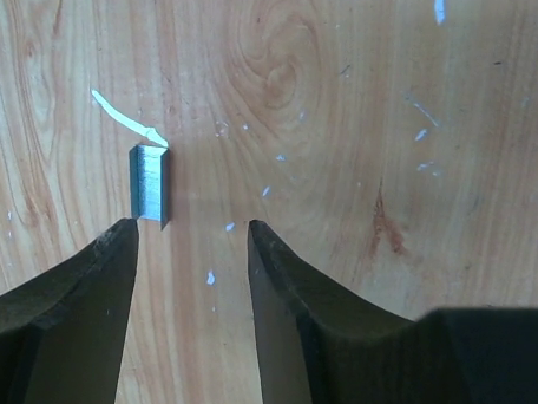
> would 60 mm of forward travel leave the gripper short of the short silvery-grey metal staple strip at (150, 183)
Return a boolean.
False
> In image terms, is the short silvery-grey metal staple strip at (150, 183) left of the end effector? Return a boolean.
True
